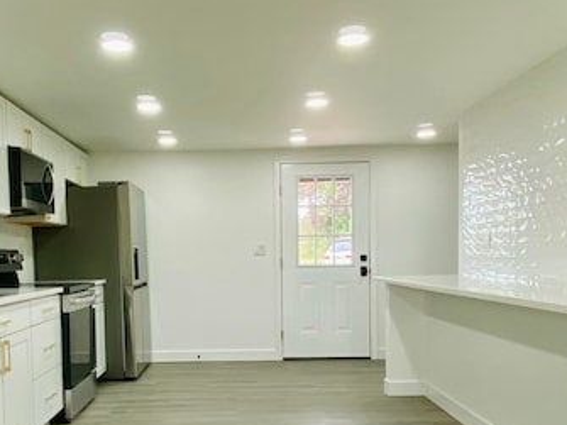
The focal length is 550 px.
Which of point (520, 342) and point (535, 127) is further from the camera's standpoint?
point (535, 127)

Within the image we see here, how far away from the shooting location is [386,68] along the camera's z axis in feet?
11.4

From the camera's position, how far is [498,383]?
3.07m

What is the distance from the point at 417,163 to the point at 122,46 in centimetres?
379

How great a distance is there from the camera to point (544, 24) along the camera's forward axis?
9.63 feet

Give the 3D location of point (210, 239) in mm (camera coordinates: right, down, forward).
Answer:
(-769, 296, 5677)

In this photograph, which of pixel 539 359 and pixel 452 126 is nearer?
pixel 539 359

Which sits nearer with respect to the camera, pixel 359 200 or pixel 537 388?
pixel 537 388

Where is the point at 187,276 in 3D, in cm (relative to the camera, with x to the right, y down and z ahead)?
(-101, 68, 561)

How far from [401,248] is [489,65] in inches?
106

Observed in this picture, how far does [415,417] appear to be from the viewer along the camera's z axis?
3601 mm

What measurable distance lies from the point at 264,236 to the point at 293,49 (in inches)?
114

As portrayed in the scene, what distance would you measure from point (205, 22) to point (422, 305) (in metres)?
2.59

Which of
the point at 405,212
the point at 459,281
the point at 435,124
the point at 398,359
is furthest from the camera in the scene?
the point at 405,212

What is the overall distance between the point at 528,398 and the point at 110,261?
11.0 ft

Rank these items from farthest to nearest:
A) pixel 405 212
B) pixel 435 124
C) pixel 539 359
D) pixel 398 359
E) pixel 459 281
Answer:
pixel 405 212, pixel 435 124, pixel 398 359, pixel 459 281, pixel 539 359

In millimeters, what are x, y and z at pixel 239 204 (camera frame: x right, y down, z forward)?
(-472, -68, 5742)

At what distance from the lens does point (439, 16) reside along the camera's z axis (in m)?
2.74

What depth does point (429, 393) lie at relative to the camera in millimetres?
4055

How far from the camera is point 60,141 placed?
15.4 ft

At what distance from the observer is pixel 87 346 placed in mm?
3890

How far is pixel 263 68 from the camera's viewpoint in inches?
131

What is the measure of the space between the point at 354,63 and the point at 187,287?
311 cm
